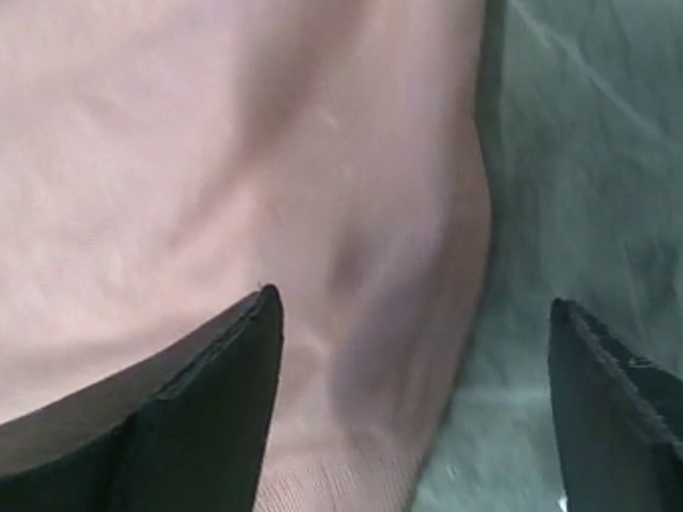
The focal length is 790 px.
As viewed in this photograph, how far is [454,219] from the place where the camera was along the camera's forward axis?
6.15 inches

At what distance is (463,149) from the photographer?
153 mm

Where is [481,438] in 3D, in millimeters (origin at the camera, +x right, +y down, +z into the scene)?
(29, 38, 162)

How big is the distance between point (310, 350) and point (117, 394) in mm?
81

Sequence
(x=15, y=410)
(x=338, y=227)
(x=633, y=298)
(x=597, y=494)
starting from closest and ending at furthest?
(x=597, y=494), (x=633, y=298), (x=338, y=227), (x=15, y=410)

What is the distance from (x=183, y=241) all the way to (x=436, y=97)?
2.87 inches

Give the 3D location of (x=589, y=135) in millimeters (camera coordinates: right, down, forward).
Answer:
(47, -23, 143)

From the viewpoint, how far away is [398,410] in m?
0.169

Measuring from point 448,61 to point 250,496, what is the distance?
8.7 cm

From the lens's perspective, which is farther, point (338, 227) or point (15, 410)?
point (15, 410)

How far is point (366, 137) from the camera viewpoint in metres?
0.166

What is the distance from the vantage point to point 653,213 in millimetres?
139

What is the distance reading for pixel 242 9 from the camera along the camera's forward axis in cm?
17.1

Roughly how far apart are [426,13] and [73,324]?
124 millimetres

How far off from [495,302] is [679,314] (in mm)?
36

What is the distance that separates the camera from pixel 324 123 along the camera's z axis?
0.171m

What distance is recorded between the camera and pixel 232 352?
12.0 centimetres

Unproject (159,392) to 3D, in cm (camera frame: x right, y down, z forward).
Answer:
(-2.2, 1.6, 9.9)

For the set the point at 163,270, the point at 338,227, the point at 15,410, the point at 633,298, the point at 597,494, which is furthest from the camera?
the point at 15,410

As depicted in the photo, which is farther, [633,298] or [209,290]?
[209,290]

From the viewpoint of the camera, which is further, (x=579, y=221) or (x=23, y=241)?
(x=23, y=241)

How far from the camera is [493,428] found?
0.160m

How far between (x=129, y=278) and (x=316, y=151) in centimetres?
6.1
